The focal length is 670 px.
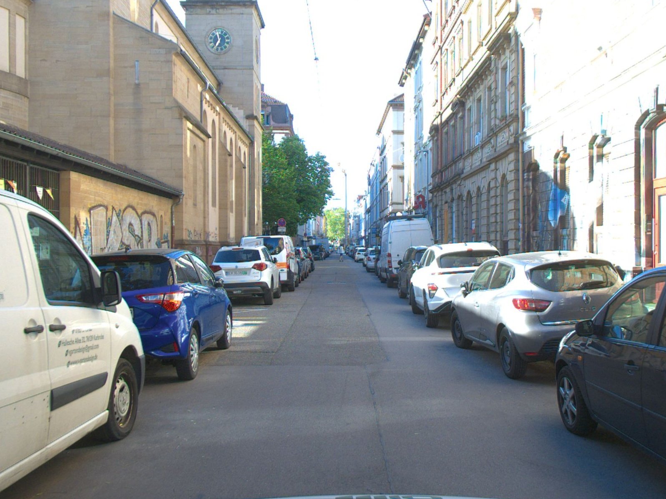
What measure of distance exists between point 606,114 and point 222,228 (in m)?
25.6

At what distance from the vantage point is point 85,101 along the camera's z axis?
2615 cm

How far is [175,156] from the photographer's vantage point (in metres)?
26.6

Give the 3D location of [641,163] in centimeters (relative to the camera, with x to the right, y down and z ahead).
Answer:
(620, -164, 1334)

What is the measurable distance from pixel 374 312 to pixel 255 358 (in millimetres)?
7014

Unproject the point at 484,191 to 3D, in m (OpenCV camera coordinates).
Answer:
(6.17, -2.26, 27.17)

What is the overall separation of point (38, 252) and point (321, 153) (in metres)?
66.1

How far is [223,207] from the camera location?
37.3m

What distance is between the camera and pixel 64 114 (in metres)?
26.2

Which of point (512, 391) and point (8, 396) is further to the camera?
point (512, 391)

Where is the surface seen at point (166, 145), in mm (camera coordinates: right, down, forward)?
(-6515, -3906, 26575)

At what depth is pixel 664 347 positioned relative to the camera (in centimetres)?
418

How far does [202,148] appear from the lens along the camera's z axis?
101 ft

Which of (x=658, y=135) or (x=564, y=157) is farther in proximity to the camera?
(x=564, y=157)

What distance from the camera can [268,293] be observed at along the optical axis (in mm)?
18373

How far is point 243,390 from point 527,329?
3.33 m

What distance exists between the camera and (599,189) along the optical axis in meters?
15.7

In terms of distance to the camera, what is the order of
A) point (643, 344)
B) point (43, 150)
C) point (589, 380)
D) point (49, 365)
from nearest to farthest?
point (49, 365)
point (643, 344)
point (589, 380)
point (43, 150)

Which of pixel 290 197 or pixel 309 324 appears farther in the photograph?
pixel 290 197

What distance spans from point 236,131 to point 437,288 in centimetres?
3227

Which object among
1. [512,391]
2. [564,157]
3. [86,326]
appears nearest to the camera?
[86,326]

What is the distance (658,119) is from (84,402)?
12.0 metres

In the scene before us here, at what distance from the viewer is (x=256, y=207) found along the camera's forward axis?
49942 millimetres
